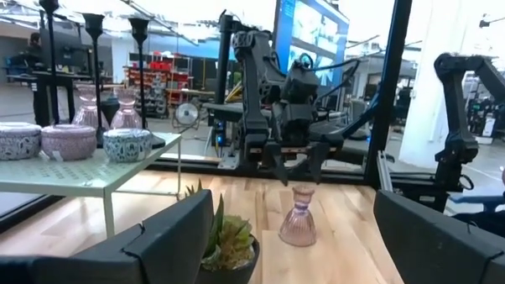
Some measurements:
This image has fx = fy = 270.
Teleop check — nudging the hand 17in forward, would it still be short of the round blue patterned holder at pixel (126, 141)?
No
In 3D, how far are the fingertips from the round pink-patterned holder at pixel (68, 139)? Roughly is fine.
16in
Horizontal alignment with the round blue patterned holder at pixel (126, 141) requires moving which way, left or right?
Left
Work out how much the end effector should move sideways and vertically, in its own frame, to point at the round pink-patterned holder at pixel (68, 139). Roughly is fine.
12in left, then 2in down
